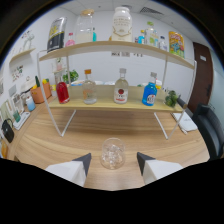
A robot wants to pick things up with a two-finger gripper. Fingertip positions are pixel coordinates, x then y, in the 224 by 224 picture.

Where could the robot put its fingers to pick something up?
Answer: [[98, 152], [127, 154]]

